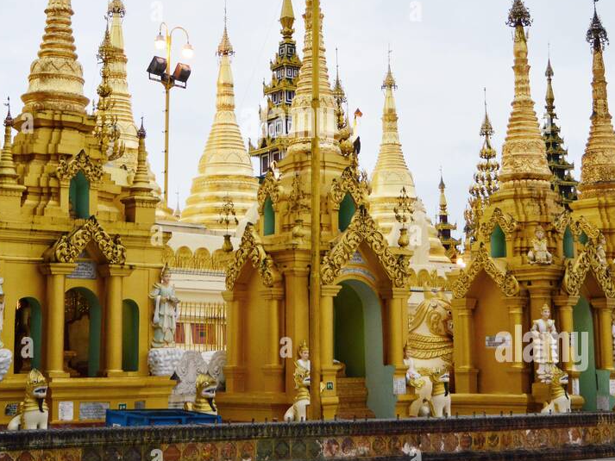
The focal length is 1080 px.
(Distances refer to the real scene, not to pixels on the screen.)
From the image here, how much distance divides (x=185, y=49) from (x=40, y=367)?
2996 cm

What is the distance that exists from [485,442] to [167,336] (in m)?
7.86

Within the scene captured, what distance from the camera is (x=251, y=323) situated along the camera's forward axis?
25.0 meters

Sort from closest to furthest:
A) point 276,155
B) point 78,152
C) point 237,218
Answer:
point 78,152 → point 237,218 → point 276,155

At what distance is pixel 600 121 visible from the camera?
1336 inches

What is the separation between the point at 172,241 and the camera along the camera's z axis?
40.2m

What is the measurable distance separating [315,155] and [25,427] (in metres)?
6.63

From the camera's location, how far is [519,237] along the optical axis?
1145 inches

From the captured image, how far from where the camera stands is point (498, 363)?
28.8m

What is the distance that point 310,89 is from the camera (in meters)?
26.1

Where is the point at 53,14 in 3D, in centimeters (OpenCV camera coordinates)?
(-602, -511, 2525)

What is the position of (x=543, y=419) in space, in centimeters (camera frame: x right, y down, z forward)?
(417, 333, 1946)

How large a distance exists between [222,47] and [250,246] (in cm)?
2877

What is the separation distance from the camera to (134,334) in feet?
77.5

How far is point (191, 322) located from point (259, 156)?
37023mm

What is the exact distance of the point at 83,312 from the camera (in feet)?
83.7

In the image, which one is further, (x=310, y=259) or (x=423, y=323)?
(x=423, y=323)

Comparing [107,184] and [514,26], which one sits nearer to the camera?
[107,184]

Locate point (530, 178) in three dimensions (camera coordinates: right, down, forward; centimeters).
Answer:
(613, -143, 2984)

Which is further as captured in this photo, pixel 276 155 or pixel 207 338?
pixel 276 155

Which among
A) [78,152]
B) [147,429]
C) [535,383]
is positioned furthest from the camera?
[535,383]

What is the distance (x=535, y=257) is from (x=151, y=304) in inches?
405

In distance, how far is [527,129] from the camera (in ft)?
101
